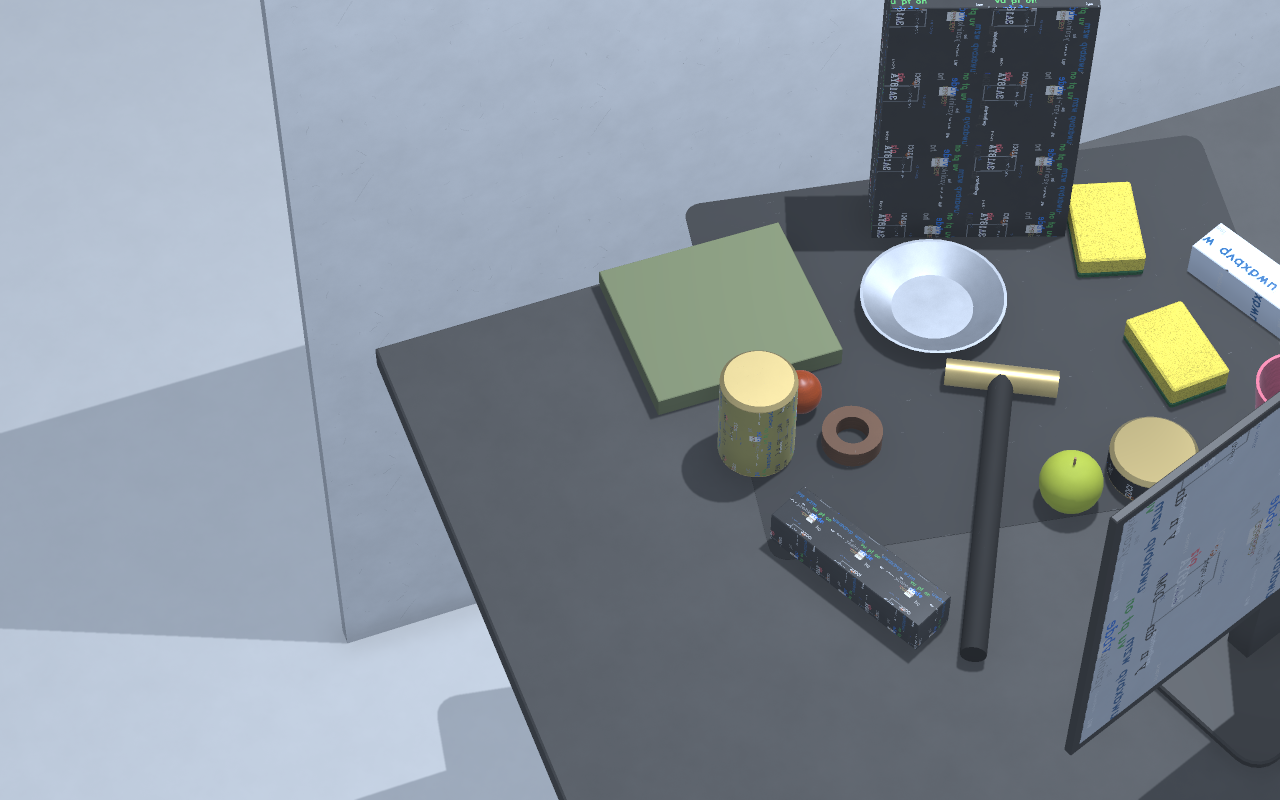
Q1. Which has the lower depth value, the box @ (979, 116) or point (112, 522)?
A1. The box @ (979, 116).

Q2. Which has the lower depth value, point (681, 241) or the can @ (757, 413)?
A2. The can @ (757, 413).

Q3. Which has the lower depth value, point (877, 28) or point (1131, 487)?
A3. Point (1131, 487).

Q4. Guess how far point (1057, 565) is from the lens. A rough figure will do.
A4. 3.1 m.

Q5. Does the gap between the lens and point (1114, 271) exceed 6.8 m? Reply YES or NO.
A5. NO.

